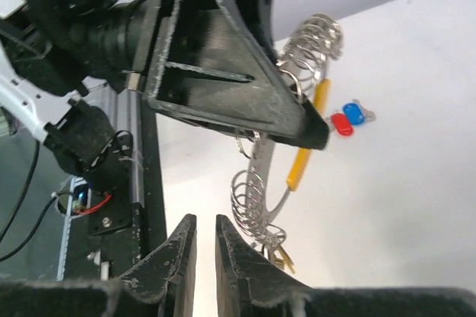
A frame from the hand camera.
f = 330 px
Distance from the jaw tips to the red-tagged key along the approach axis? Close to 293 mm.
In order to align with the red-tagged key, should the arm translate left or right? Right, as far as I can tell.
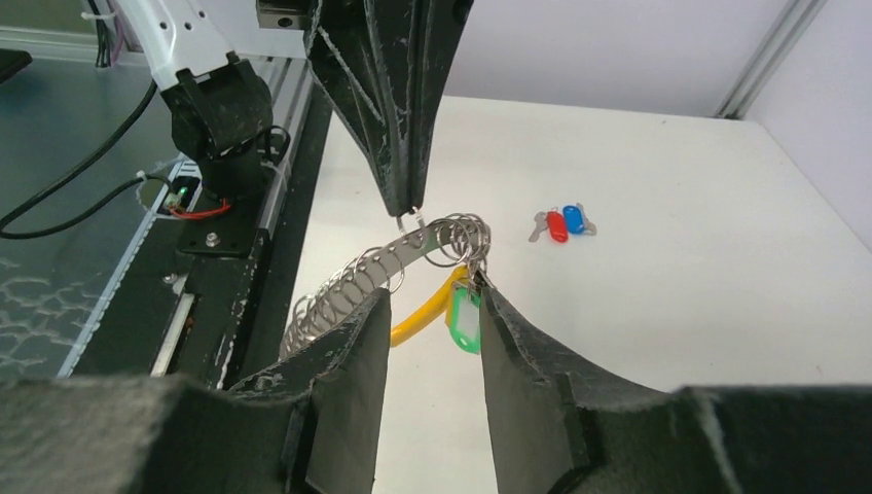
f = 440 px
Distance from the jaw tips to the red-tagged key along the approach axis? Close to 276 mm.
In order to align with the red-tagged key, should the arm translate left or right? Right, as far as I can tell.
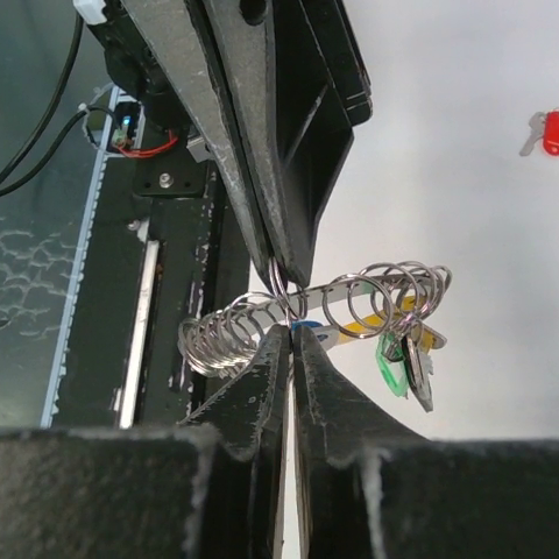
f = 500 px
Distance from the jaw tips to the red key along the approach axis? Close to 330 mm.
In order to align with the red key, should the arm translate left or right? Right, as far as I can tell.
